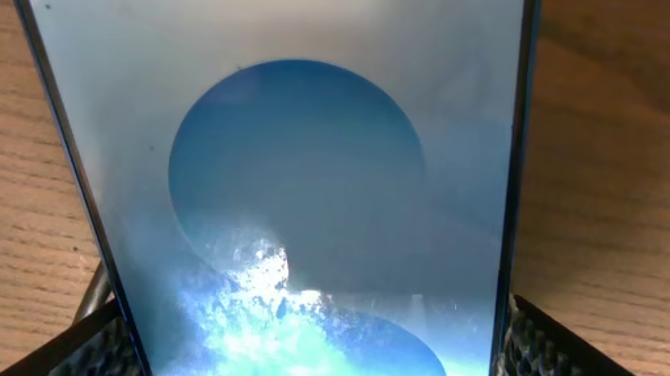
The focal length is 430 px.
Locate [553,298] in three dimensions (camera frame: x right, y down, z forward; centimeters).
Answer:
(4.7, 2.4, 9.3)

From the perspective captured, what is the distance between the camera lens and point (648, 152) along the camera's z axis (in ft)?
0.262

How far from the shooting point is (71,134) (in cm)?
6.6

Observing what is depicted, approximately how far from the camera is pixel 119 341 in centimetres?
8.7

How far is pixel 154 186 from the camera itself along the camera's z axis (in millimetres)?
68

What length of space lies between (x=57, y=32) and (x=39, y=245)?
46 mm

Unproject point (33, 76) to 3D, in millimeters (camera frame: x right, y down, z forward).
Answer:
(-53, -20, 73)

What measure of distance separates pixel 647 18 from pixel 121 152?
0.089 m

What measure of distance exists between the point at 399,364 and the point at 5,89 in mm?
87

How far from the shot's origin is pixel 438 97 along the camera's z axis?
0.206 ft

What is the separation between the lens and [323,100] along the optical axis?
63 mm

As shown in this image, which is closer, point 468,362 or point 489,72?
point 489,72

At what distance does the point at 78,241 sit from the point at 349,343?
0.190ft

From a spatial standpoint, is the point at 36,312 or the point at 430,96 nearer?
the point at 430,96

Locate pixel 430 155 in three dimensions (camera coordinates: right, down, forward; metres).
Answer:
(0.015, -0.005, 0.066)

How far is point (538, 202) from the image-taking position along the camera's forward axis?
0.084 meters

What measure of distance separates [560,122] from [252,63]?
56 mm

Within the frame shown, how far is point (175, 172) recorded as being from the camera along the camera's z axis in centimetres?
6.7

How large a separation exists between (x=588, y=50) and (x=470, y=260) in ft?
0.136

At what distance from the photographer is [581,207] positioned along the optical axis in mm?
85
